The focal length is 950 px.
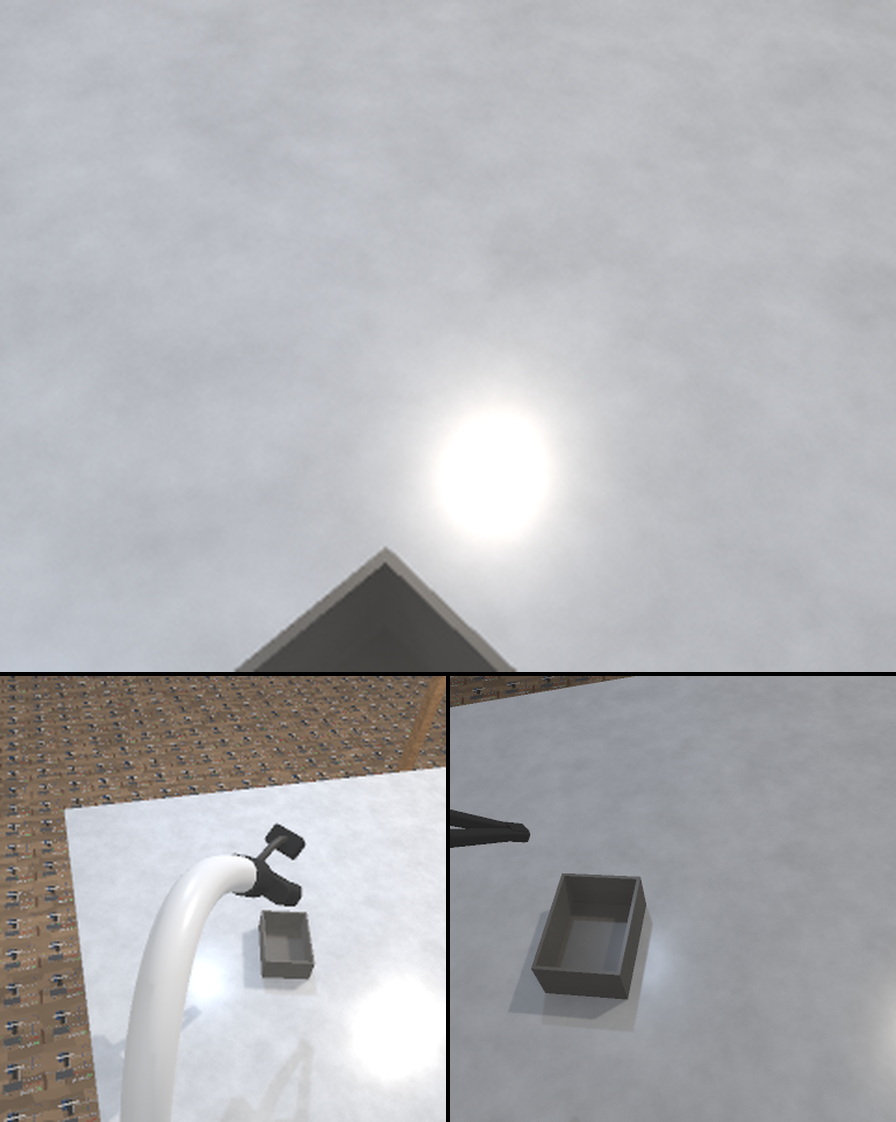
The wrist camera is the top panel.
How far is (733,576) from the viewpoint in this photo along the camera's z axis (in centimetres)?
42.9

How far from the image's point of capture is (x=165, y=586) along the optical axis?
41.0cm

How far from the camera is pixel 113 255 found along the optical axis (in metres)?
0.541

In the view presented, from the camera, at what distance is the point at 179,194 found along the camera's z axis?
22.70 inches

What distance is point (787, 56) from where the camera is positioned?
705mm

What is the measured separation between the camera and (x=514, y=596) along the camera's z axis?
1.367 ft

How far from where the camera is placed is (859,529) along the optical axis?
0.450 m

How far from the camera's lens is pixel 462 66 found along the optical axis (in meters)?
0.676

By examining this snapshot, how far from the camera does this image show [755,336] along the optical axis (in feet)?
1.733
